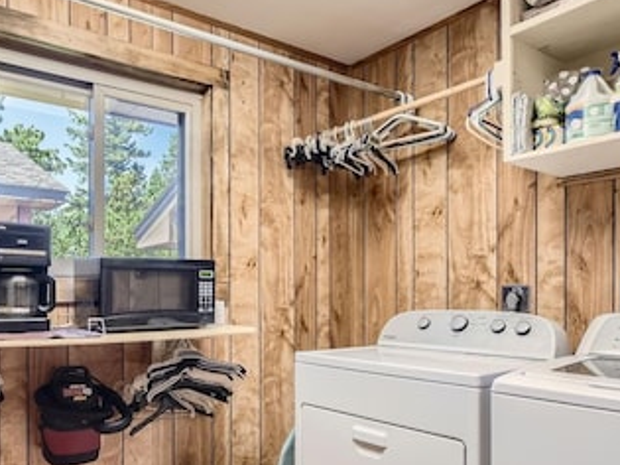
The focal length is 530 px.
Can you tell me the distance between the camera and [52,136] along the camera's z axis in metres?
2.12

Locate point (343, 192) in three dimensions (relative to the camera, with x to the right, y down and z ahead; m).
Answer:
(0.15, -0.20, 2.97)

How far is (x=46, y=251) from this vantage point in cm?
168

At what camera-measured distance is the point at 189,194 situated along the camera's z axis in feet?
8.08

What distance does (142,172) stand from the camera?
2416mm

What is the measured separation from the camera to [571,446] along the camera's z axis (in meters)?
1.32

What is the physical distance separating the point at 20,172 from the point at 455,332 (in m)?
1.85

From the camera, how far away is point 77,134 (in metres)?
2.18

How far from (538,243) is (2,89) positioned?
2.23 metres

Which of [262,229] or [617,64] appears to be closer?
[617,64]

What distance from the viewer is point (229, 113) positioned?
2561 mm

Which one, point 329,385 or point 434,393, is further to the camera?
point 329,385

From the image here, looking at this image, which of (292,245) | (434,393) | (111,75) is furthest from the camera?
(292,245)

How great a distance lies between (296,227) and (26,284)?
4.74ft

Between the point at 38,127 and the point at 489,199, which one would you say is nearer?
the point at 38,127

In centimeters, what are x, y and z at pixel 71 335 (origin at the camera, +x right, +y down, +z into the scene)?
(-78, 33, 157)

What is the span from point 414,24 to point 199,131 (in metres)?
1.11

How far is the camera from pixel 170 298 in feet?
6.44

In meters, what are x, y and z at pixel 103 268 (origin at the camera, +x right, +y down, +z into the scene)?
(-0.74, 0.13, 1.78)

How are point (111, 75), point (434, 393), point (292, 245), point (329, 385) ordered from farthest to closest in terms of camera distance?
point (292, 245), point (111, 75), point (329, 385), point (434, 393)

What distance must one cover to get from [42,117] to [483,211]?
1926 millimetres

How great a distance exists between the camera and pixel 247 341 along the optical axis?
2517mm

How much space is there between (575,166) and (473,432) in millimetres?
1047
